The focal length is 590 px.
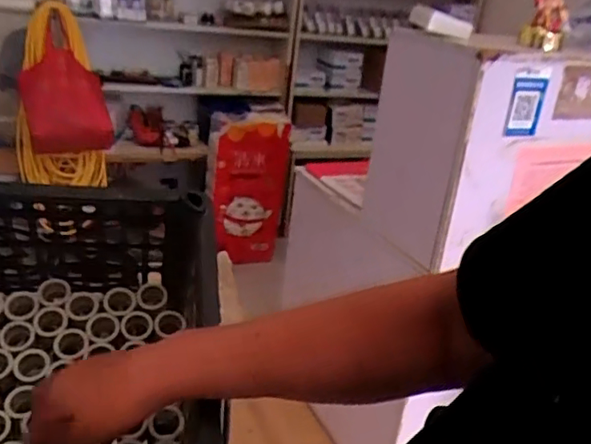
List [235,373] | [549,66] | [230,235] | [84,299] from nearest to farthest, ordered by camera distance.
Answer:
[235,373], [84,299], [549,66], [230,235]

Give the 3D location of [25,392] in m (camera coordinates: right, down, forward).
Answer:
(-0.249, 0.157, 0.540)

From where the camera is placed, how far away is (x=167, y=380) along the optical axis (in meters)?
0.409

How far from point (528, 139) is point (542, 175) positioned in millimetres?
103

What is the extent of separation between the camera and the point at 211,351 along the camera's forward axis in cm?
40.6

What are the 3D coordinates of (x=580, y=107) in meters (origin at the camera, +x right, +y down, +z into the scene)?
(0.513, -0.206, 1.062)

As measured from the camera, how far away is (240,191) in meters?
2.801

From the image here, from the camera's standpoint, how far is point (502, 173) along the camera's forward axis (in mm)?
1040

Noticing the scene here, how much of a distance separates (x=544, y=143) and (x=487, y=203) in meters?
0.148

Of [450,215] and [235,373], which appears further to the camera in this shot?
[450,215]

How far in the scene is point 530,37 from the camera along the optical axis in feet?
3.447

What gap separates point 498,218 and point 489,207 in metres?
0.056

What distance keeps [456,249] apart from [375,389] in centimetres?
69.6

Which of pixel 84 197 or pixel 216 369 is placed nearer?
pixel 216 369

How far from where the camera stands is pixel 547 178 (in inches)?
43.70

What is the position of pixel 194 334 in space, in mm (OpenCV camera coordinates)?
(-71, 80, 416)

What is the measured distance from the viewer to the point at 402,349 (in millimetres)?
390

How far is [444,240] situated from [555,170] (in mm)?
271

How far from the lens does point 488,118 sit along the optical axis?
0.952 meters

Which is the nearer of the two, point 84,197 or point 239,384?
point 239,384

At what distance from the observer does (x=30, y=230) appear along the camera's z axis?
1.805 ft

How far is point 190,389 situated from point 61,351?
22.7cm

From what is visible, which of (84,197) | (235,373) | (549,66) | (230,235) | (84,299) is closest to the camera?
(235,373)
